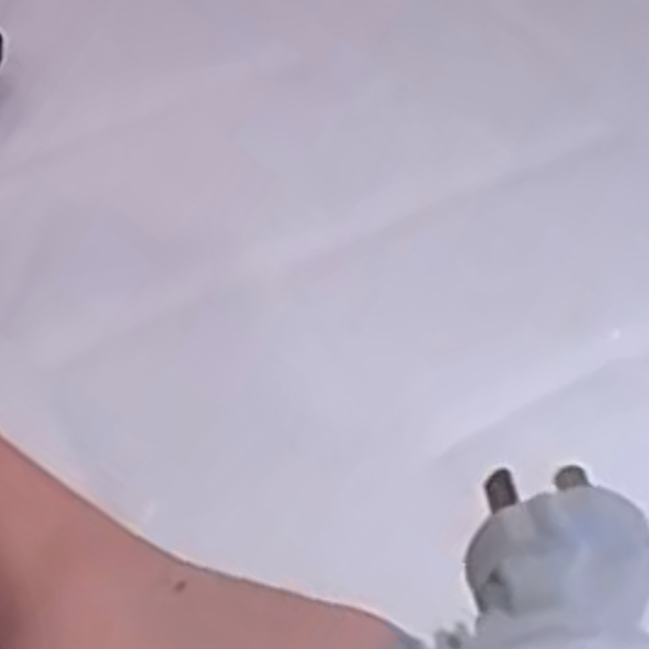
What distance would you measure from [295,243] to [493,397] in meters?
0.117

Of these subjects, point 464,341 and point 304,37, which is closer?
point 464,341

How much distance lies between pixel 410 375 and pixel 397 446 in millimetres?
31

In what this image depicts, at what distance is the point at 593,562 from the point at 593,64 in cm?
50.4

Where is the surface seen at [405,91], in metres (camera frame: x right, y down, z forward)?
(0.041, -0.116, 0.687)

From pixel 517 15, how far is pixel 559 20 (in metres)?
0.023

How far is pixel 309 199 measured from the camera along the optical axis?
0.632 m

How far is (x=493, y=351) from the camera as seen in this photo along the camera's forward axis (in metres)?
0.585

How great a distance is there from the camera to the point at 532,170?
26.02 inches

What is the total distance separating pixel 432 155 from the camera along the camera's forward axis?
2.173 ft

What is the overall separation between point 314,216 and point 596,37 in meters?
0.198

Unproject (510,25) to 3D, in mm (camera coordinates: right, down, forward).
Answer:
(98, -156, 716)

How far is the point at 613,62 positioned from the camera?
703 millimetres

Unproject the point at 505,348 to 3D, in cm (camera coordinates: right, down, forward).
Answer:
(7.7, 1.0, 58.7)

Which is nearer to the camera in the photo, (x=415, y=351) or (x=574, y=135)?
(x=415, y=351)

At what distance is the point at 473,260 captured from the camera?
62.0 centimetres

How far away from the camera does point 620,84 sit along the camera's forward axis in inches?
27.24

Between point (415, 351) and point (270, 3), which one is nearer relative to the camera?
point (415, 351)

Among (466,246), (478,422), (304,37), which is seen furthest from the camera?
(304,37)

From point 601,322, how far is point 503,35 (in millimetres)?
187

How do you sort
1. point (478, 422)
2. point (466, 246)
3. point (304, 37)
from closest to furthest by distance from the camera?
point (478, 422)
point (466, 246)
point (304, 37)

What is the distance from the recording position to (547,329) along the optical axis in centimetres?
59.6

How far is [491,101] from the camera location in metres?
0.687
